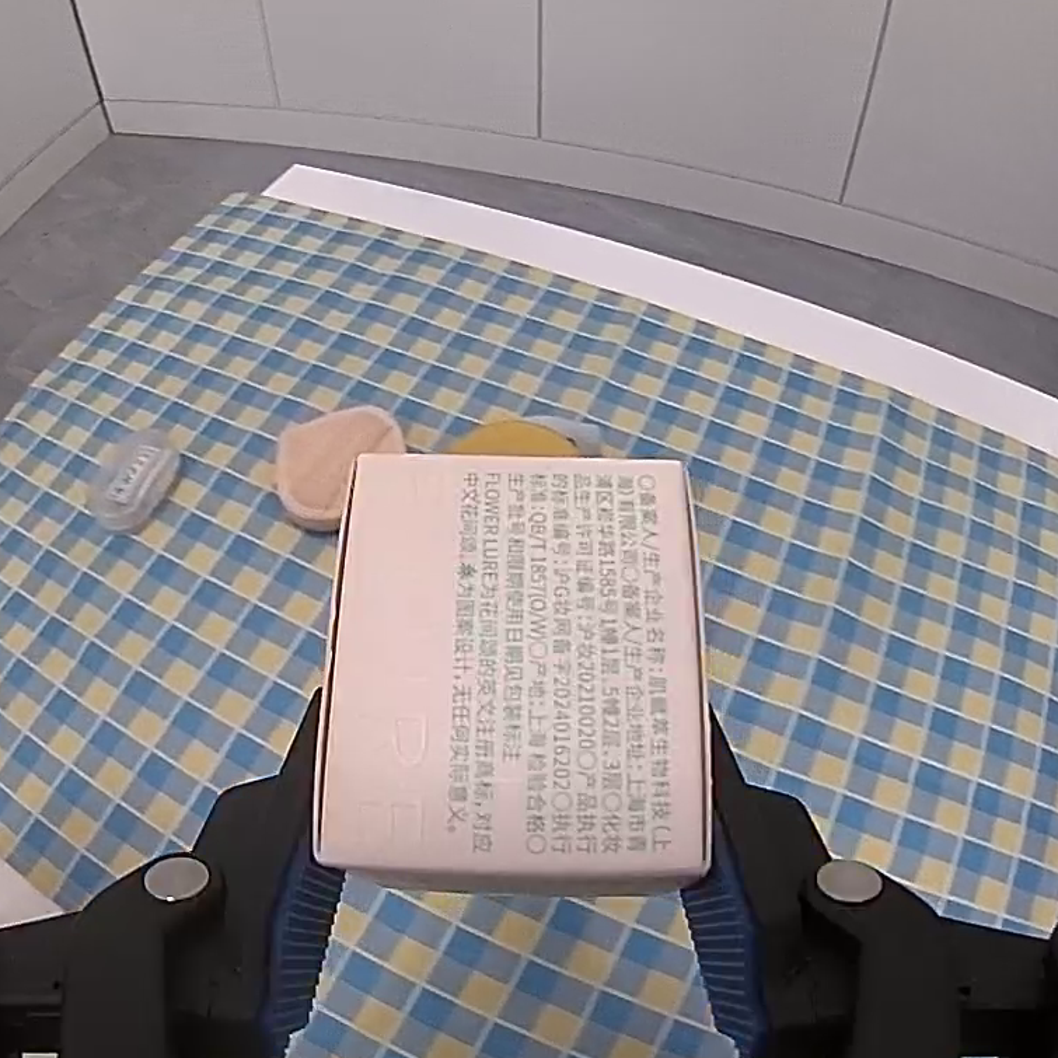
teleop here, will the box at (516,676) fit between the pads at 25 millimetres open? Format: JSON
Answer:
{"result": false}
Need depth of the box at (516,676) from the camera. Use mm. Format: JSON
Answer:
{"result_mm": 93}
